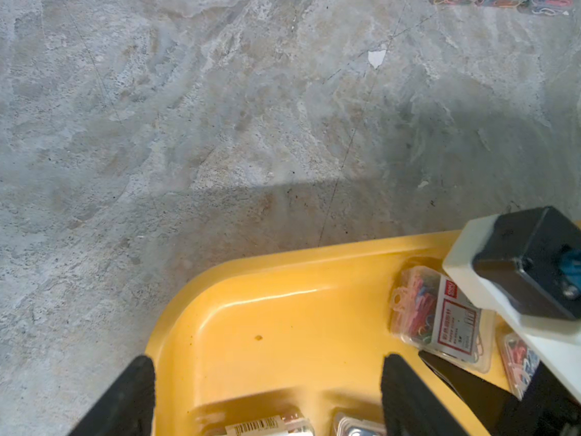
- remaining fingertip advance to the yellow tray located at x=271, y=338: 0.10 meters
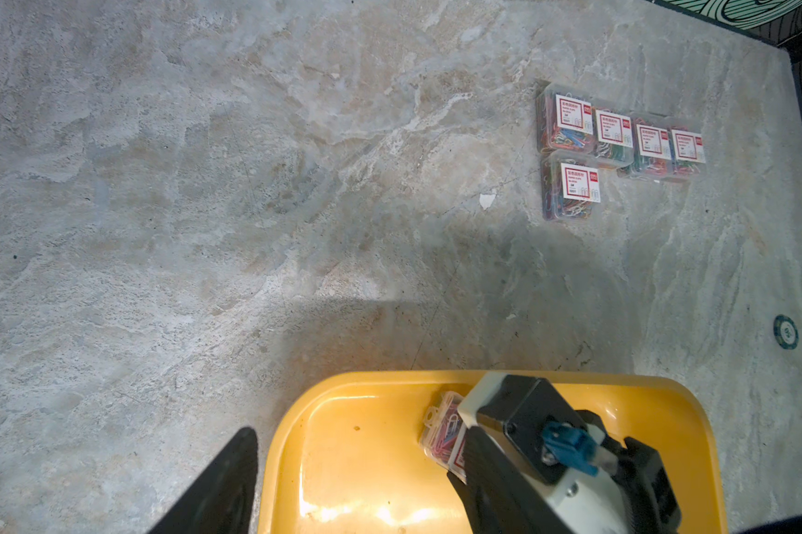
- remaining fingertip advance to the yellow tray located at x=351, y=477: 0.08 meters
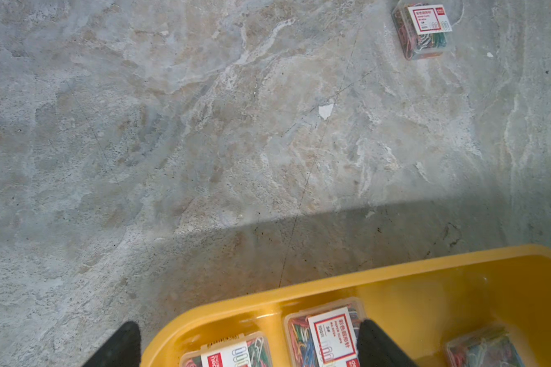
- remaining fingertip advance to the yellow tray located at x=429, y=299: 0.12 meters
